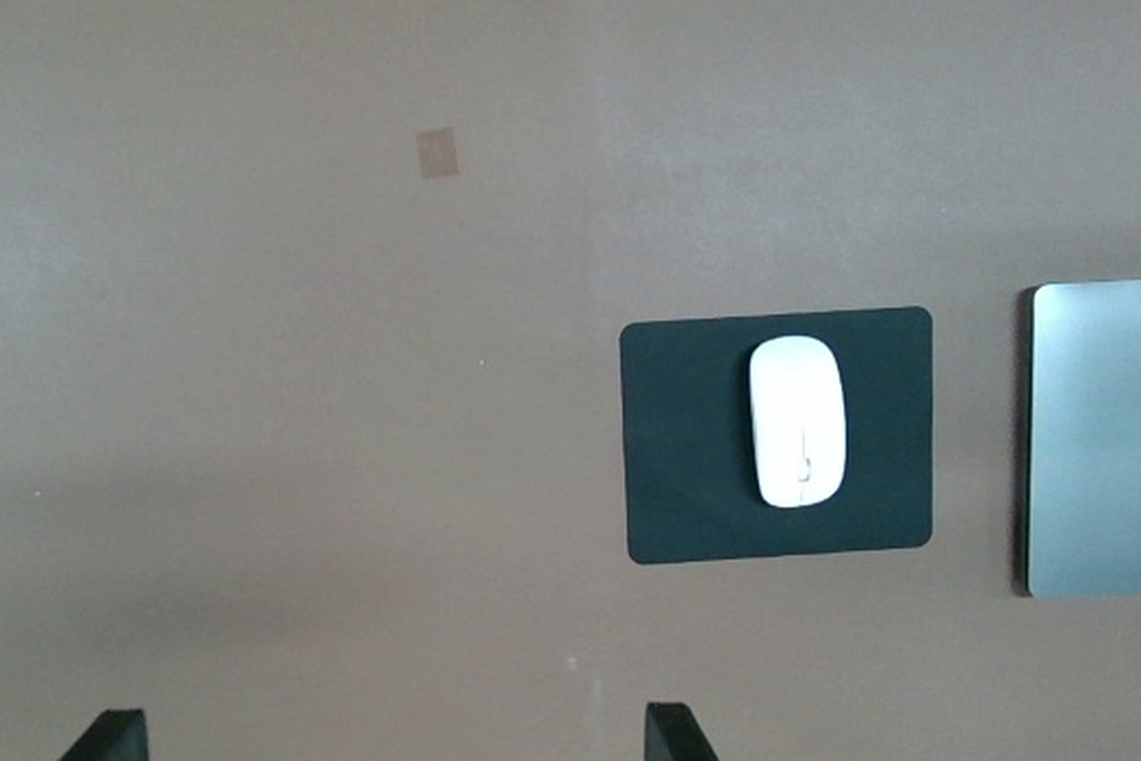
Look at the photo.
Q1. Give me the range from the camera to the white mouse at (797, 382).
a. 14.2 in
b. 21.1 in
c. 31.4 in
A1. b

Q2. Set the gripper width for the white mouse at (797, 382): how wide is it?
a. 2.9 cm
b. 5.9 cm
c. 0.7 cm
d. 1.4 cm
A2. b

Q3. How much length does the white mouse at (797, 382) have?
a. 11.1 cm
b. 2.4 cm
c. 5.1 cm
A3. a

